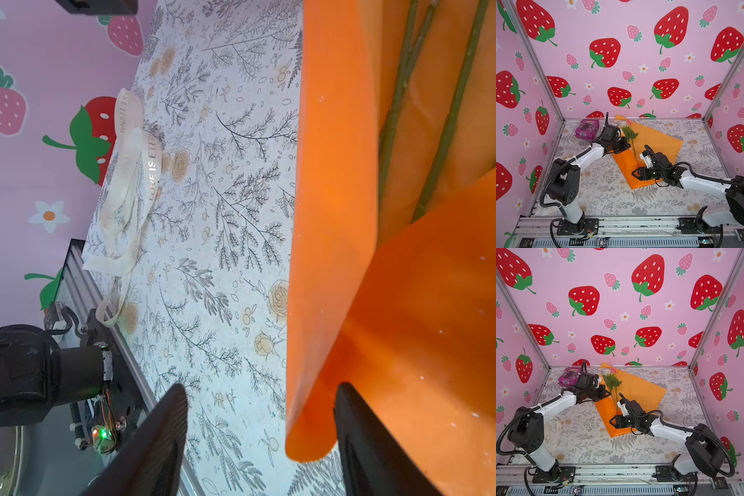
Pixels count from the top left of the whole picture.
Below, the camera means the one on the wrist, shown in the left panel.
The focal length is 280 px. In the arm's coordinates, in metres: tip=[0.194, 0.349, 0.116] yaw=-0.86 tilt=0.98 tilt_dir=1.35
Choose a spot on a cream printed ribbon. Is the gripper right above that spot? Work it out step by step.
Cream printed ribbon: pixel (130, 180)
Where the gripper would land: (369, 365)
Error right in the image ≈ -0.339 m
Error up in the image ≈ 0.223 m
Image right, in the arm's axes = (cos(yaw), sin(yaw)) = (cos(-0.86), sin(-0.86)) = (0.652, -0.758)
Image up, in the arm's axes = (-sin(yaw), cos(yaw)) = (0.758, 0.652)
Move = error right · image right + error up · image up = -0.339 · (0.652, -0.758) + 0.223 · (0.758, 0.652) = (-0.052, 0.402) m
Target = tip + move = (0.194, 0.349) + (-0.052, 0.402) = (0.142, 0.751) m
Distance to move = √((-0.052)² + 0.402²) = 0.405 m
Lined up (within 0.02 m)? 0.405 ≥ 0.02, so no
